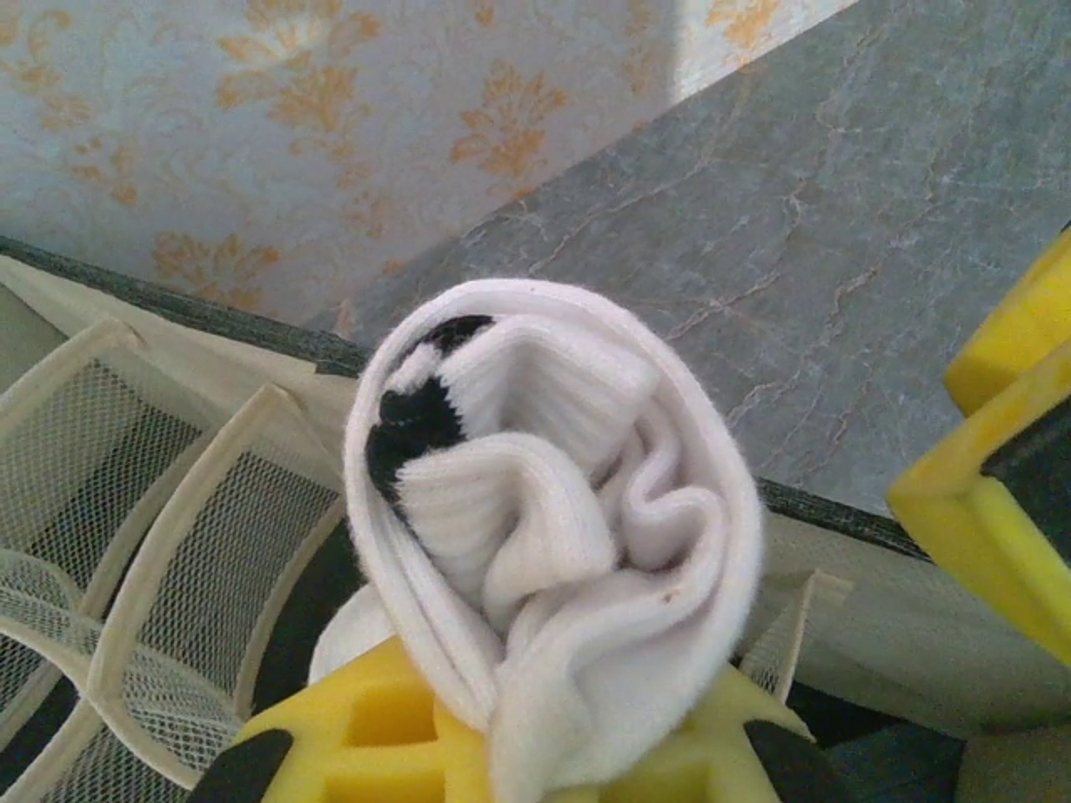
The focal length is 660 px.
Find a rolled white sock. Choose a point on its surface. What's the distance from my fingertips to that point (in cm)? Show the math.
Where the fingertips would meet: pixel (535, 646), depth ≈ 9.4 cm
Rolled white sock: pixel (553, 517), depth ≈ 5.9 cm
Forward = object depth − fingertip depth = 5.9 − 9.4 = -3.5 cm
Right of the fingertips ≈ 0.1 cm
Down from the fingertips ≈ -2.4 cm
Straight-line distance = √(forward² + right² + down²) = √((-3.5)² + 0.1² + (-2.4)²) = 4.2 cm
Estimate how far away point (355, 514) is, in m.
0.066
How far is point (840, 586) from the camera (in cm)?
12.2
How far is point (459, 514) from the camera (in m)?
0.064
